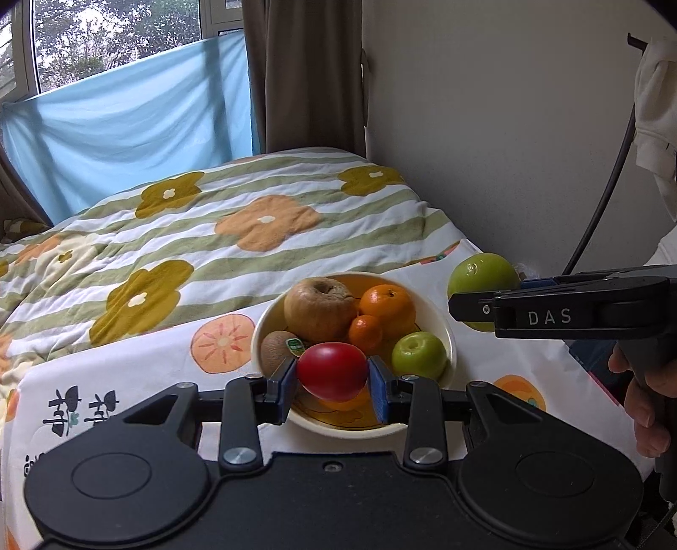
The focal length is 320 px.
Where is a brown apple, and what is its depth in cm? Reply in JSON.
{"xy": [317, 308], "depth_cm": 28.7}
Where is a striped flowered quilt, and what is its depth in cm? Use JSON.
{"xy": [220, 220], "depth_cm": 86.3}
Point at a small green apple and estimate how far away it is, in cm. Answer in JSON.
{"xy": [418, 354], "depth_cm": 26.4}
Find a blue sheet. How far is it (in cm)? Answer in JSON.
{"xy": [126, 140], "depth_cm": 111.2}
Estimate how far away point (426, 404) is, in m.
0.086
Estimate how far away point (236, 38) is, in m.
1.034
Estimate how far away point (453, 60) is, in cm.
73.0
